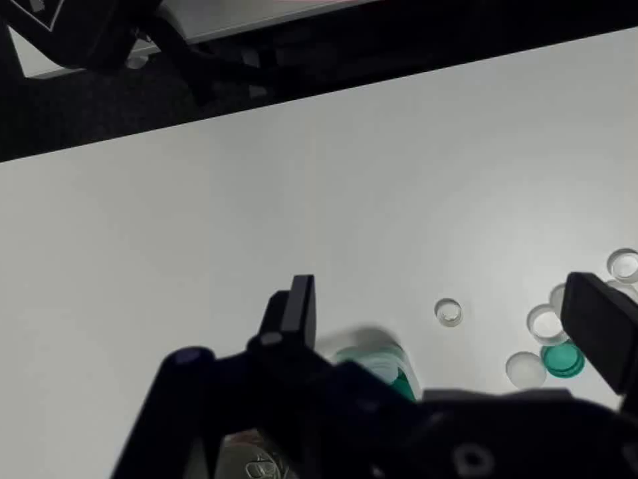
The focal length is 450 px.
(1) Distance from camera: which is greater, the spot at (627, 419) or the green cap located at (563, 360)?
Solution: the green cap located at (563, 360)
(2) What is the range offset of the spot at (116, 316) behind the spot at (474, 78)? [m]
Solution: 0.160 m
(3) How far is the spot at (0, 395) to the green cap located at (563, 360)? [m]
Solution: 0.728 m
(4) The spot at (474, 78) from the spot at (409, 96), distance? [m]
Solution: 0.063 m
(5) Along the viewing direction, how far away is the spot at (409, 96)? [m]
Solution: 0.443 m
